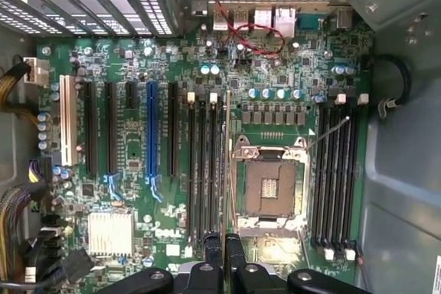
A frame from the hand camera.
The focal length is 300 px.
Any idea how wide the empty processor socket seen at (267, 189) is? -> Around 47 mm across.
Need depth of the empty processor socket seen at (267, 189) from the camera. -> 296 mm, roughly.
